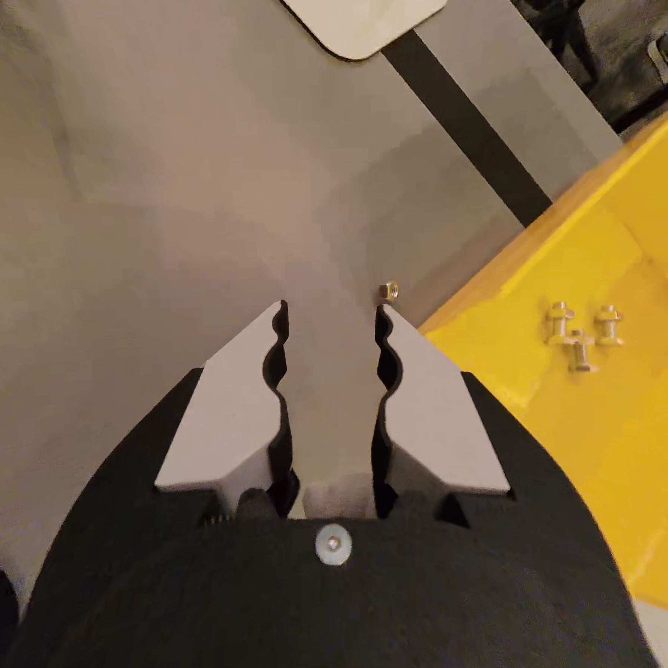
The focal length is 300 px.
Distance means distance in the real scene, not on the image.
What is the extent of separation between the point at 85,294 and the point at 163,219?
0.213ft

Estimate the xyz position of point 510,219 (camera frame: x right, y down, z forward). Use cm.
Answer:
(15.9, -10.2, 27.4)

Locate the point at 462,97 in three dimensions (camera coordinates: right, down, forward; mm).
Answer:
(118, -218, 283)

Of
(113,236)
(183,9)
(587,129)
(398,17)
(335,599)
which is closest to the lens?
(335,599)

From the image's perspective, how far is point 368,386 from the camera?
21.4cm

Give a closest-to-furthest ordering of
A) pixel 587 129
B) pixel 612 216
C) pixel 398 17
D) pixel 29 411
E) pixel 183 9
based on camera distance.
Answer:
pixel 29 411 < pixel 183 9 < pixel 398 17 < pixel 612 216 < pixel 587 129

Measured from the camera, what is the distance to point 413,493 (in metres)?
0.060

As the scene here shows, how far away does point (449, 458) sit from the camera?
68 millimetres

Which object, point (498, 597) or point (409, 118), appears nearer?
point (498, 597)

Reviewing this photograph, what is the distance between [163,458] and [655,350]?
15.95 inches

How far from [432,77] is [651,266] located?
0.927 ft

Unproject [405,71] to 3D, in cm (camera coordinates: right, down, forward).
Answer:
(6.3, -23.1, 27.0)

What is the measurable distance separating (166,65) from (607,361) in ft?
1.382

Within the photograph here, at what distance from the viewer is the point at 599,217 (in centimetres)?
29.6

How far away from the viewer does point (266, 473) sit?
0.070 m

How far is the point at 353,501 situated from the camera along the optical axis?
197mm

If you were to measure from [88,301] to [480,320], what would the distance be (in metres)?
0.269

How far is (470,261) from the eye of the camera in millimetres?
255

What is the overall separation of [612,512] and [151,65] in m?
0.437

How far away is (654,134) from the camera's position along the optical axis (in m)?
0.171

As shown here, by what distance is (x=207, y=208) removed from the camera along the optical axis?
0.672 ft

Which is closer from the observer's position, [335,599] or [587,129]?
[335,599]

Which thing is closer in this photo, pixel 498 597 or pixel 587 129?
pixel 498 597
